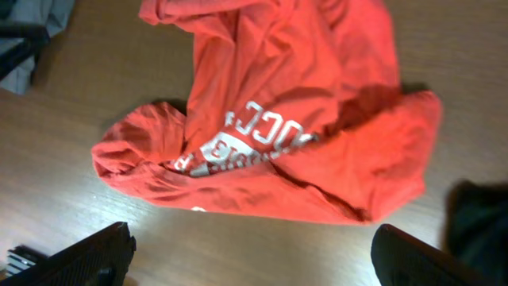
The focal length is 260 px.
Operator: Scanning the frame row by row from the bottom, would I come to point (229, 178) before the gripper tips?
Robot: no
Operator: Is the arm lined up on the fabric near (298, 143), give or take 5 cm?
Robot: no
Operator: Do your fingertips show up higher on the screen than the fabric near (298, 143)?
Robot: no
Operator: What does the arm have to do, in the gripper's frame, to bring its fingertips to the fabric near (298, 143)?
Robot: right: 6.5 cm, down: 8.3 cm, forward: 26.2 cm
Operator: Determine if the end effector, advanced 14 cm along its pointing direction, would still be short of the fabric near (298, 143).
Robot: yes
